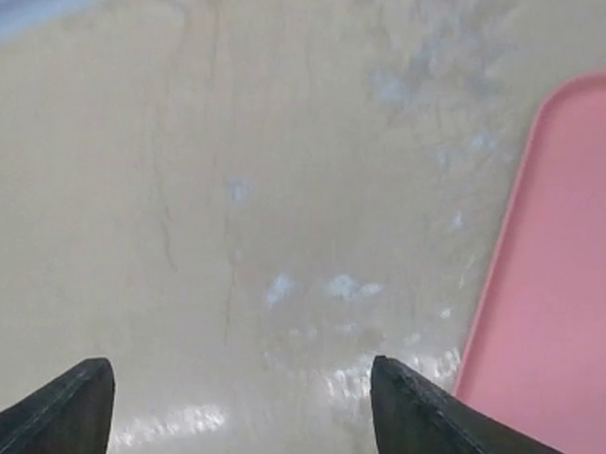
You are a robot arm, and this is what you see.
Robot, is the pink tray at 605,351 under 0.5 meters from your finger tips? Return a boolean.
True
